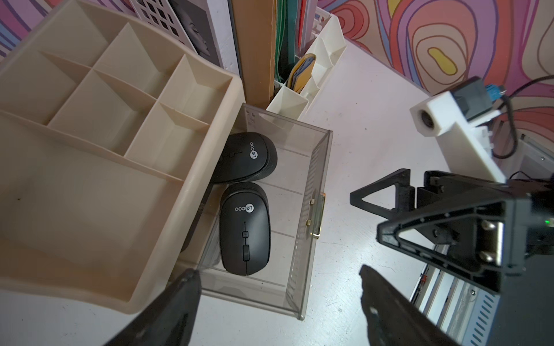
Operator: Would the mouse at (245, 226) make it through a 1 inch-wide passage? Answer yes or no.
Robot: no
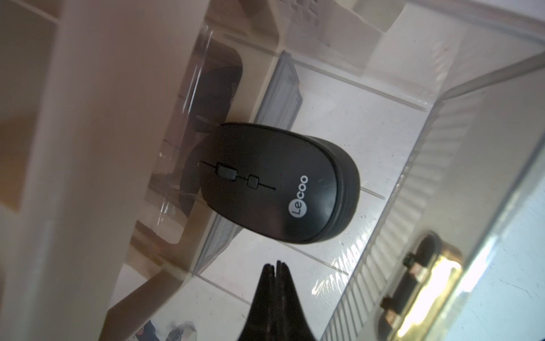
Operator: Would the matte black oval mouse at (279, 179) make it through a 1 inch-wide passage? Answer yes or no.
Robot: no
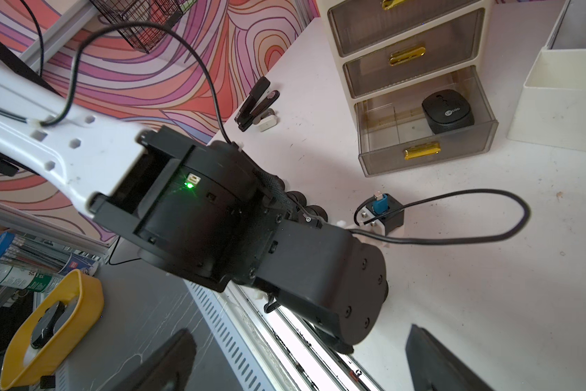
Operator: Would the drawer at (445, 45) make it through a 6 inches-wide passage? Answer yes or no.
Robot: yes
